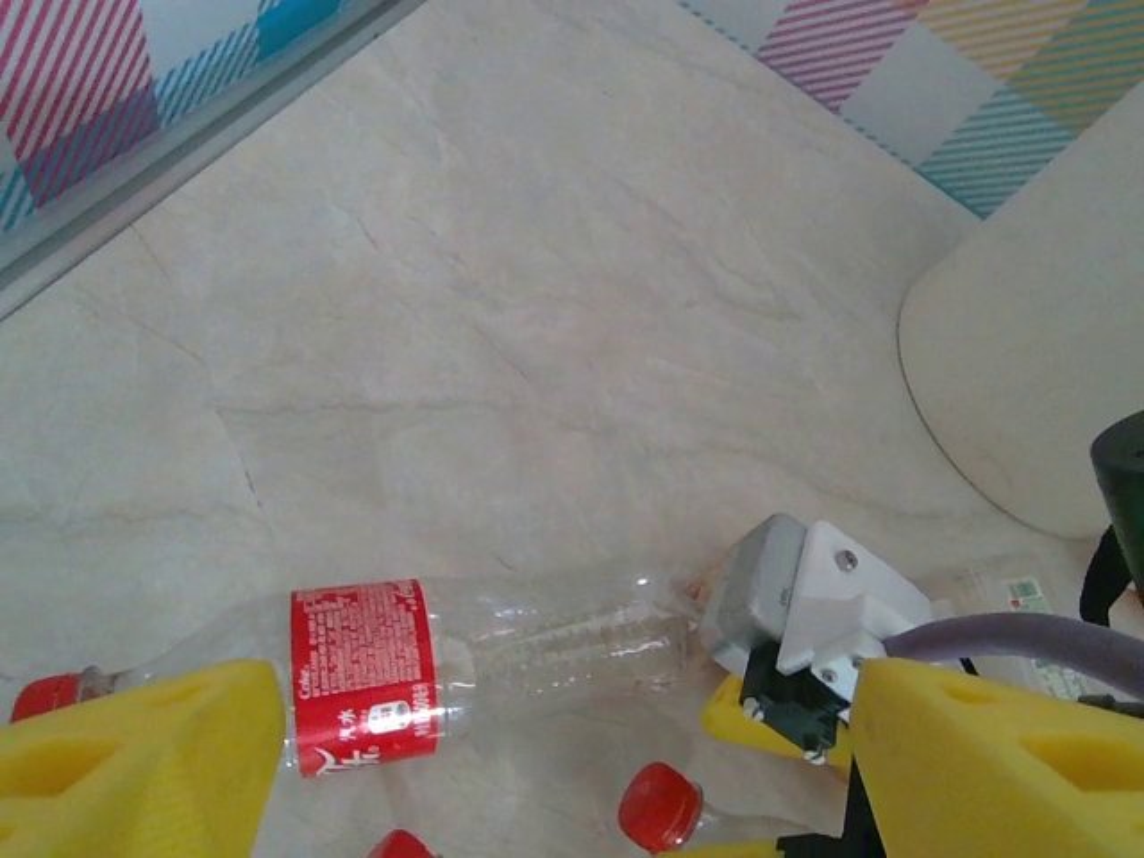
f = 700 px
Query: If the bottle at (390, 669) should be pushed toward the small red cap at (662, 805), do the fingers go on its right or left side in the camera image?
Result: Left.
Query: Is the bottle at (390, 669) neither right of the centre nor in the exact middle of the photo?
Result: Yes.
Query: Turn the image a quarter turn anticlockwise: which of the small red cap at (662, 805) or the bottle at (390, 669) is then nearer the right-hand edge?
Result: The small red cap.
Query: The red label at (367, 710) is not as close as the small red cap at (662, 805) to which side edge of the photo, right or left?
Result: Right.
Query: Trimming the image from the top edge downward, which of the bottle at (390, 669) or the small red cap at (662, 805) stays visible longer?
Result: The small red cap.
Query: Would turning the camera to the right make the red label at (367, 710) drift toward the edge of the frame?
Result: Yes.
